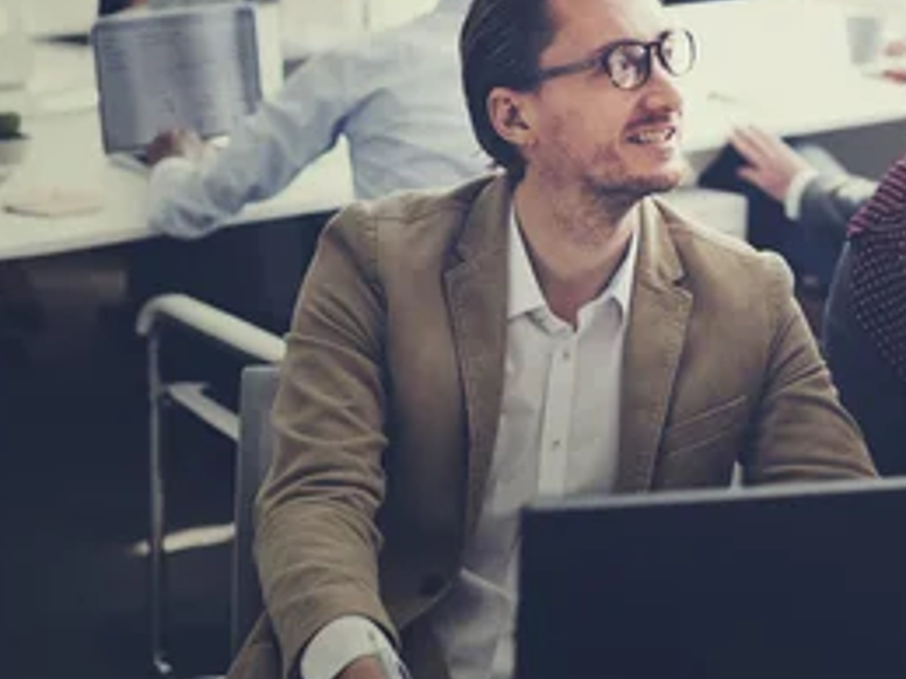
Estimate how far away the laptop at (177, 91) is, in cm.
458.6
